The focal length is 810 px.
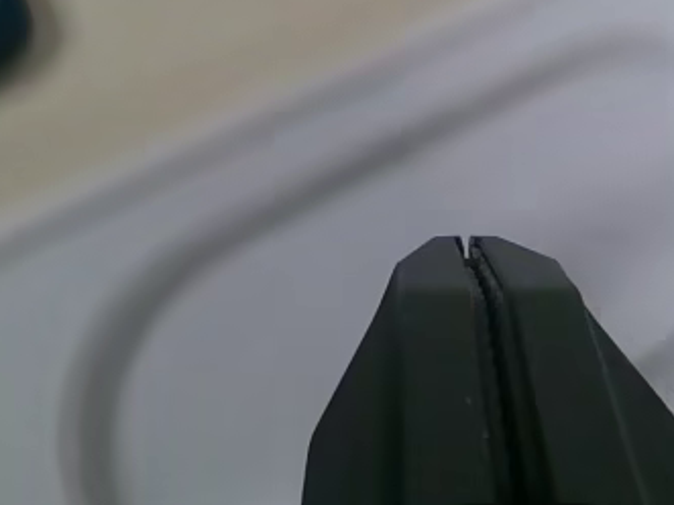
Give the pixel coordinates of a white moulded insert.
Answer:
[426, 231]

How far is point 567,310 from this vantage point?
73 mm

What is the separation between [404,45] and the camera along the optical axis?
0.143 m

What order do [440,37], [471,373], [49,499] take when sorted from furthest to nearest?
[440,37] → [49,499] → [471,373]

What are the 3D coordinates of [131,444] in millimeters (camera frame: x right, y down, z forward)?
(-28, 26, 114)

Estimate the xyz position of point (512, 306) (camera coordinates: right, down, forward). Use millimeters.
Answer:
(16, 5, 73)

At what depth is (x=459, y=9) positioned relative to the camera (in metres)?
0.147

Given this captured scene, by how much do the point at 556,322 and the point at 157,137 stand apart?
0.083 m

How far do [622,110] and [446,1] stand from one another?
0.038 metres

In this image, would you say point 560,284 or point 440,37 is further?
point 440,37

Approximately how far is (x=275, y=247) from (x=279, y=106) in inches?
1.02

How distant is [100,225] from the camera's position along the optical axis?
126mm

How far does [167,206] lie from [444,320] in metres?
0.067

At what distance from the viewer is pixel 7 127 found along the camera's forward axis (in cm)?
13.5

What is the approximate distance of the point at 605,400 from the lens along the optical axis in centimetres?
6.5

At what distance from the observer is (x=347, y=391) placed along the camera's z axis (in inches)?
2.82

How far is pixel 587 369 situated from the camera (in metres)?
0.067

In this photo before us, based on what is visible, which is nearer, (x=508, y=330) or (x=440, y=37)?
(x=508, y=330)
